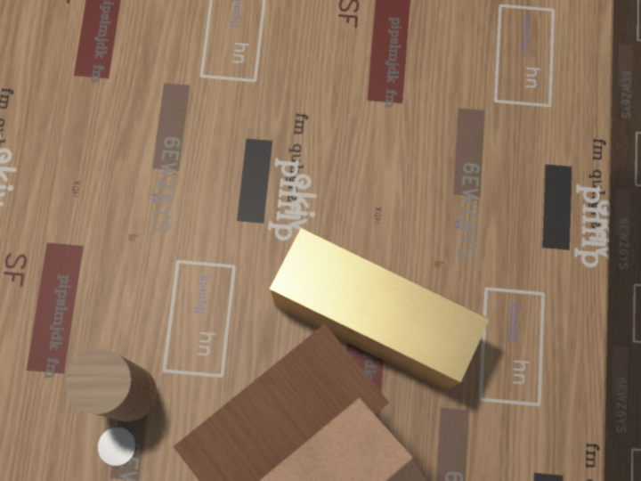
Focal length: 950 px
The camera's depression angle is 77 degrees.
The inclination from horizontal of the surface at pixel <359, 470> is 32 degrees.
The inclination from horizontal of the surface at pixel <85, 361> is 0 degrees.
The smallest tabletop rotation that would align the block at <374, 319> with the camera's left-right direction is 26 degrees.
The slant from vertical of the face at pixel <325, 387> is 90 degrees.
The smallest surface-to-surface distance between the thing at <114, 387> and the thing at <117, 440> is 0.4 cm.
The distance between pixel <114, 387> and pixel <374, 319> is 15.5 cm.
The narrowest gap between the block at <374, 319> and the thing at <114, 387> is 9.2 cm.
